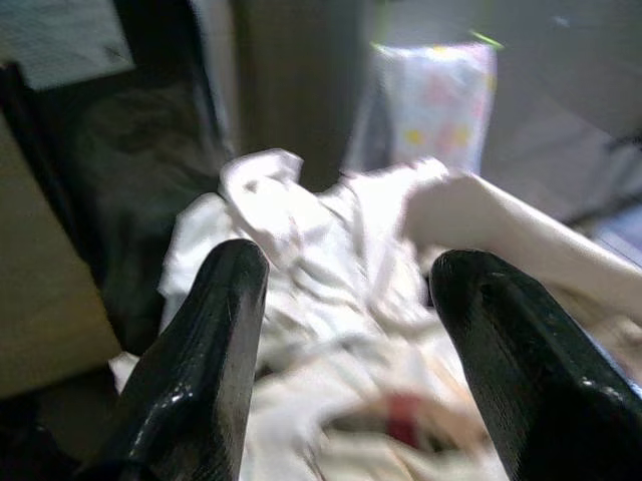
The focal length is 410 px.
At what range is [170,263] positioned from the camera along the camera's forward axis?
31.7 cm

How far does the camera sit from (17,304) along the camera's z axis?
284mm

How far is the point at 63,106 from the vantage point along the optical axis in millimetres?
237

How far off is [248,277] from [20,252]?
25.8 centimetres

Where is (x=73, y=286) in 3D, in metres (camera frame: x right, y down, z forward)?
(-0.184, 0.039, 0.299)

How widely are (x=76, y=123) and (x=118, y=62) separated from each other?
0.046 meters

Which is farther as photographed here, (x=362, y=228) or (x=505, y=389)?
(x=362, y=228)

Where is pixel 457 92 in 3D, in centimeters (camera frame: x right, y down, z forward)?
(18.7, -19.2, 54.1)

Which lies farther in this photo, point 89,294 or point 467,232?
point 467,232

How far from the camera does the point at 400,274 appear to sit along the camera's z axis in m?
0.394

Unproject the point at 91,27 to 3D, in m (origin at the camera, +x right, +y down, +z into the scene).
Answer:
(-0.127, -0.115, 0.223)

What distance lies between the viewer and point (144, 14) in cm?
23.6

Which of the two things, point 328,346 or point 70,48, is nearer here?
point 70,48

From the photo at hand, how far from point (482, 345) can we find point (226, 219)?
27.9 cm

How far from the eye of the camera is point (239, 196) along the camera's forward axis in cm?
33.9

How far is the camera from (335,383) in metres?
0.262

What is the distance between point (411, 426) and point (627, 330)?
0.754 feet

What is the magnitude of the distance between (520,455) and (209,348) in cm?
5.5

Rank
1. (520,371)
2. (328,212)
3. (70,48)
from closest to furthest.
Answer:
(520,371), (70,48), (328,212)

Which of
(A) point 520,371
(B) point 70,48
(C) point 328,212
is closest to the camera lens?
(A) point 520,371

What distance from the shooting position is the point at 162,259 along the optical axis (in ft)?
1.123

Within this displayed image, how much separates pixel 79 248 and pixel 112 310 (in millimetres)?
73

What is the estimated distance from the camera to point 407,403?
24.8cm
